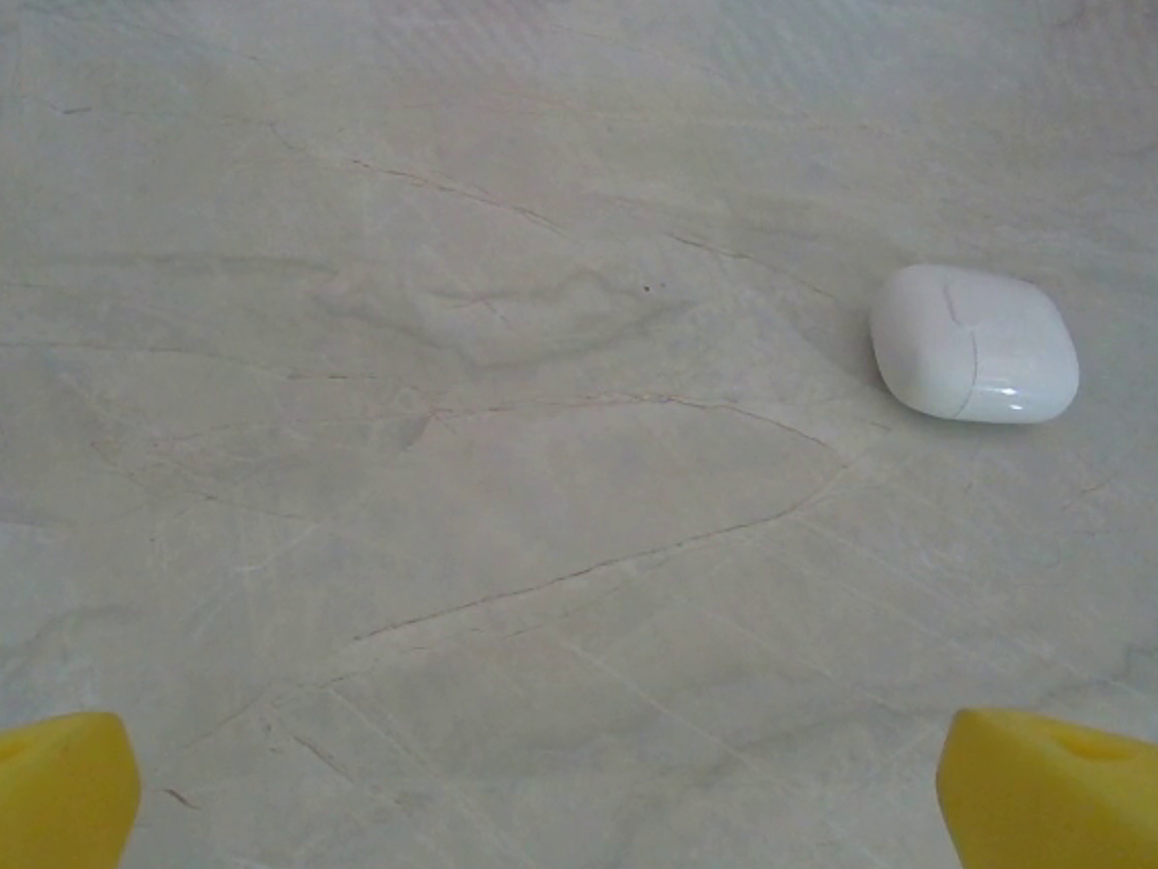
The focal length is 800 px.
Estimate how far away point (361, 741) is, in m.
0.14
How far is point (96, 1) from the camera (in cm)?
30.7
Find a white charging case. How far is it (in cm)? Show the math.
Pixel: (973, 344)
Opposite edges: (872, 336), (1074, 353)
Size in pixels = √((1074 − 872)² + (353 − 336)²) = 203 px
Real size ≈ 4.6 cm
Distance from the camera = focal length × real size ÷ size in pixels = 800 × 4.6 ÷ 203 = 18.1 cm
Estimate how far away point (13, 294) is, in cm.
20.9
